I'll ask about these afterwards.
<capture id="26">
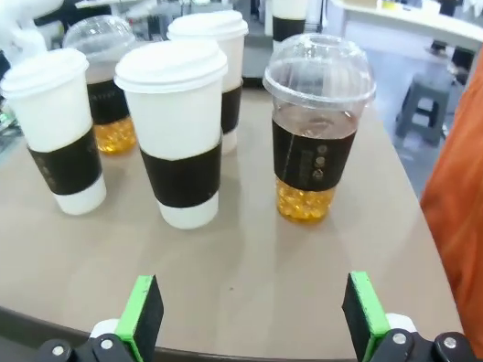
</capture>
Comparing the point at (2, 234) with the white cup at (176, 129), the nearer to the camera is the white cup at (176, 129).
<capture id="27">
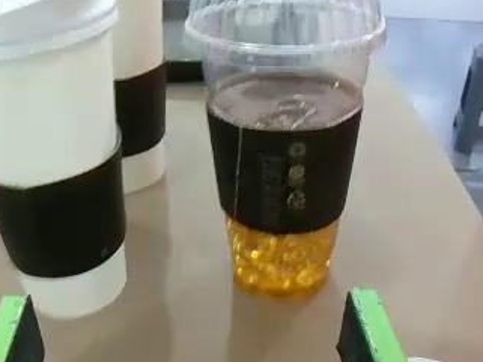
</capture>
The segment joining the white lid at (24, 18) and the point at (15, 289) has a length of 0.176 m.
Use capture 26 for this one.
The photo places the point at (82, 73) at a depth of 0.273 m.
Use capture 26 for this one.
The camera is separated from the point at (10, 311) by 0.210 m.
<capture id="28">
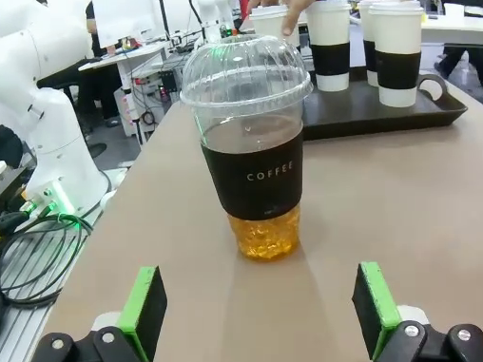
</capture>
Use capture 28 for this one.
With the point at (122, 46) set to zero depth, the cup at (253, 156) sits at -1.815 m.
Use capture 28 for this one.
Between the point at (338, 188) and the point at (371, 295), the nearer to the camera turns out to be the point at (371, 295).
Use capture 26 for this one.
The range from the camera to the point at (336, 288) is 0.270 m.
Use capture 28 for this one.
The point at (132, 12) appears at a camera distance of 2.063 m.
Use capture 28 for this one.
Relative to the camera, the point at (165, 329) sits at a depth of 0.244 m.
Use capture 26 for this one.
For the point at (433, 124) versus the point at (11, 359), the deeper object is the point at (433, 124).
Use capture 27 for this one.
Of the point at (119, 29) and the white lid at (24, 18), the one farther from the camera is the point at (119, 29).
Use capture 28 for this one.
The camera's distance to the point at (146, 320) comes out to 0.110 m.
